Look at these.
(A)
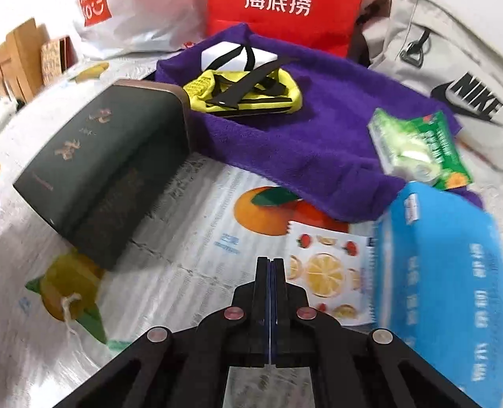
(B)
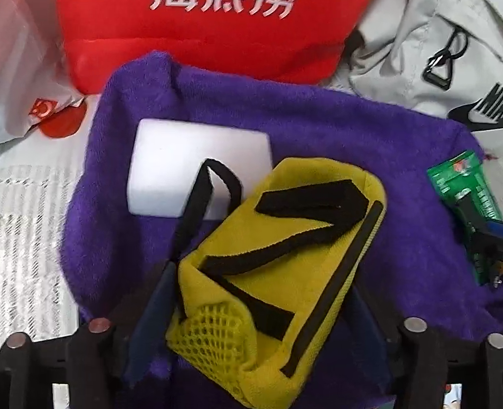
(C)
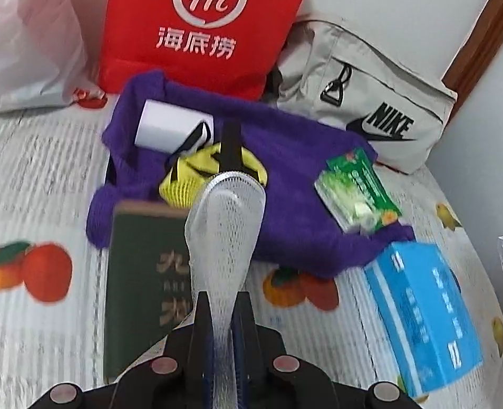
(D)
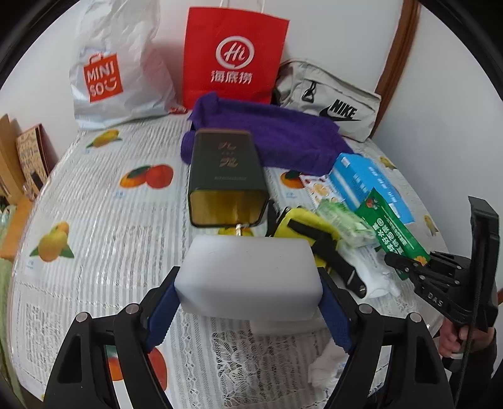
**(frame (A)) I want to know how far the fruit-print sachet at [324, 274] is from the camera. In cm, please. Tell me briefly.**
14.7 cm, roughly.

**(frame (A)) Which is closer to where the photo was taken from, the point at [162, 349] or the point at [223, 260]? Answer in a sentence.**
That would be the point at [162, 349].

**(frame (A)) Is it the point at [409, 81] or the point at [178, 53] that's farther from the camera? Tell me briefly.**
Probably the point at [178, 53].

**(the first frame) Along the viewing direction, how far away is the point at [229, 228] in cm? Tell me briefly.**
Looks like 16.4 cm.

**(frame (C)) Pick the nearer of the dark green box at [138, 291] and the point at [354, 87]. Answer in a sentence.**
I'd say the dark green box at [138, 291].

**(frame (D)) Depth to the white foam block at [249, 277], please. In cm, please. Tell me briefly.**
Roughly 9.8 cm.

